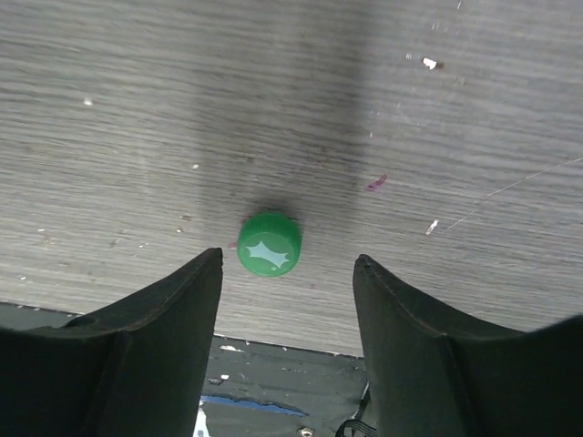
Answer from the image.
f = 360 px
Estimate how far from the lens the spot at pixel (138,218) is. [centimetres] ~17.2cm
distance from camera to the spot at pixel (43,130) in centimetres? ~15.3cm
Please tell me the depth of the spot at pixel (363,293) as seen from the camera. [centimetres] ~12.4cm
How much farther into the scene does the spot at pixel (140,245) lie than the spot at pixel (80,44) in centimetres? ~4.6cm
how far away is the spot at pixel (496,319) from the camera in this shot
[centimetres] ~19.1cm
Guess how far the spot at pixel (442,54) is from the lens. [centimetres] ~12.8cm
What distance separates the spot at pixel (140,245) from the spot at pixel (363,293) in centimetres? ~11.7cm
Estimate how far the spot at pixel (80,44) lies from the spot at pixel (43,130) in the physical scene. [centimetres] ~4.3cm
